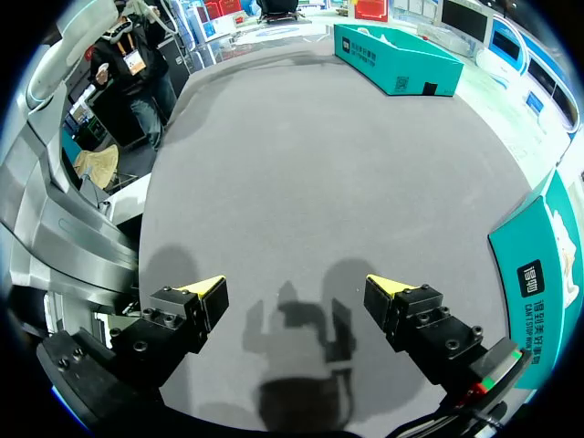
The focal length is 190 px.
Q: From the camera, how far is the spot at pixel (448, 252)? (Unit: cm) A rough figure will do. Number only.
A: 22
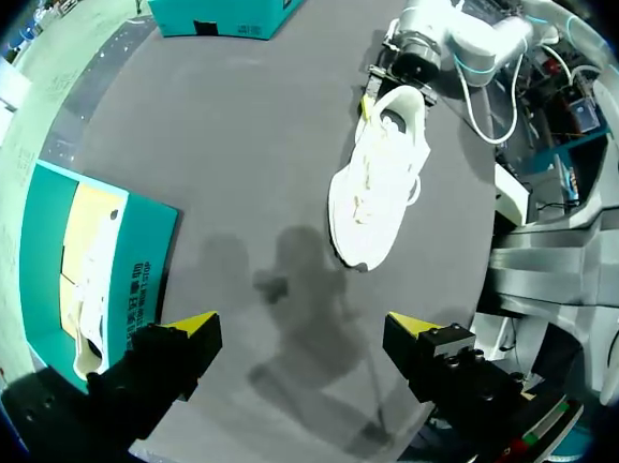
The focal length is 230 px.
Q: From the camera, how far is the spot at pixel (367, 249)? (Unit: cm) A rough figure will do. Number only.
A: 29
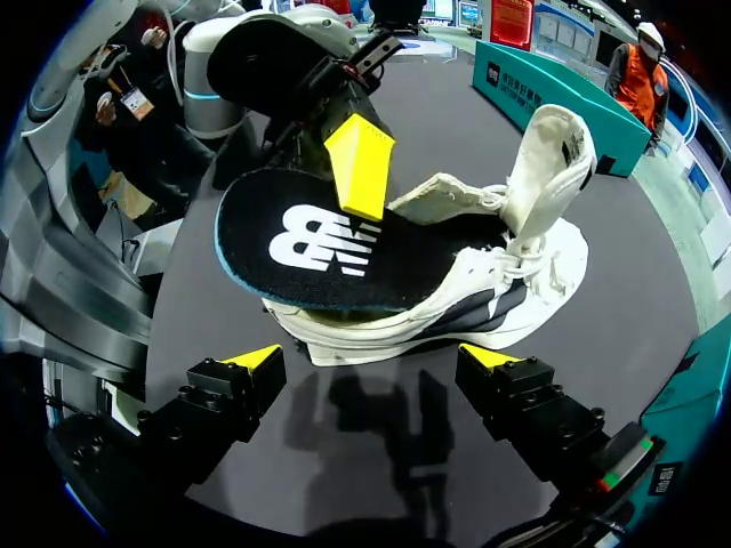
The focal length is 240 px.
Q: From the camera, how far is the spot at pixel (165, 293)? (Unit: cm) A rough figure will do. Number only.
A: 24
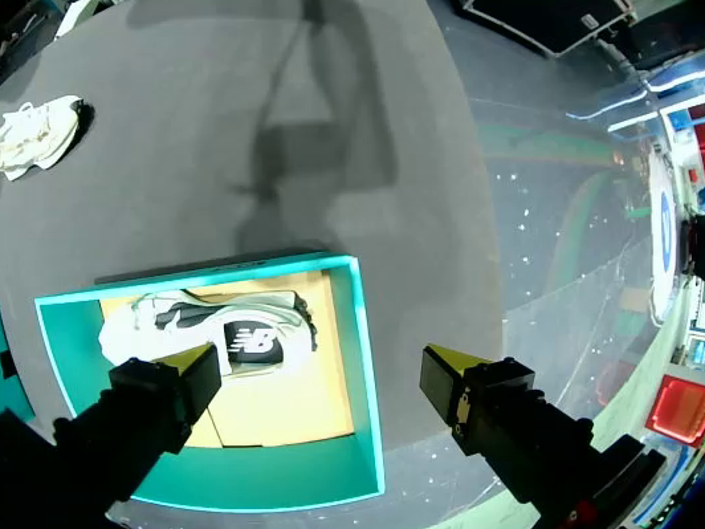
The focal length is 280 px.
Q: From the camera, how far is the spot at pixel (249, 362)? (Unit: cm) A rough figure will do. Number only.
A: 30
